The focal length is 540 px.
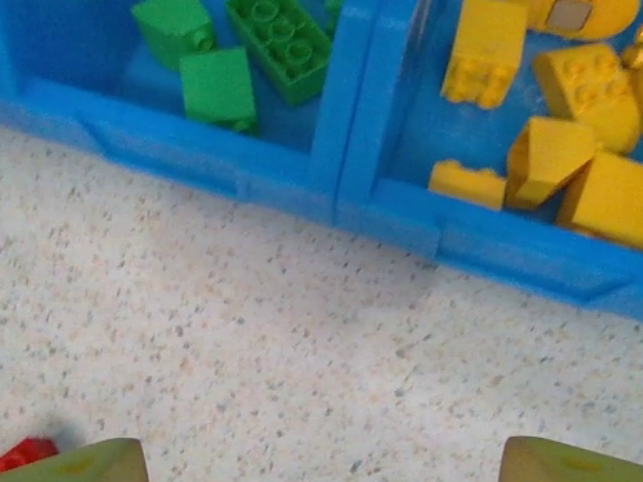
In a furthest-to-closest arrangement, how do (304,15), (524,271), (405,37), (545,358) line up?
1. (304,15)
2. (545,358)
3. (524,271)
4. (405,37)

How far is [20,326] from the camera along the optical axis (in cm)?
24.7

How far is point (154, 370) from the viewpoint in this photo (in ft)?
0.783

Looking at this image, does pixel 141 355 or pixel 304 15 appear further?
pixel 304 15

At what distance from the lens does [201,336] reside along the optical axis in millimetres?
244

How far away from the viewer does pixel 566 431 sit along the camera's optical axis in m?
0.227

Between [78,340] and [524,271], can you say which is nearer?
[524,271]

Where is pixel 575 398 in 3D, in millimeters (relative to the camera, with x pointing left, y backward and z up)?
(-111, -233, -69)

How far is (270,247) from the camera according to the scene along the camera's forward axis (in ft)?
0.852

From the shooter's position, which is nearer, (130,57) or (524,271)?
(524,271)

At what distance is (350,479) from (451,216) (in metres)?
0.116

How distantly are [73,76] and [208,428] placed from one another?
17.5 cm

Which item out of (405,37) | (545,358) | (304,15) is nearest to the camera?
(405,37)

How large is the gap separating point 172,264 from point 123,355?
0.047 m

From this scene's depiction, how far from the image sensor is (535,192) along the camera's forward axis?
0.244 m

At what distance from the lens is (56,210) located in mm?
268

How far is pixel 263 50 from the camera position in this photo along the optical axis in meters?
0.270

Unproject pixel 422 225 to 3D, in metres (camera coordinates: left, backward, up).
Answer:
(-0.038, -0.204, 0.006)

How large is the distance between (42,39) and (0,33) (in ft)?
0.073

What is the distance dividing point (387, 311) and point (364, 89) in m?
0.108

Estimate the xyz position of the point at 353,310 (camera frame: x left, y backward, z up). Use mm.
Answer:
(-15, -248, -32)

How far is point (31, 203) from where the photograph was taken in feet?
0.885

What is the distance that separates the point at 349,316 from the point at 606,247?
0.356ft
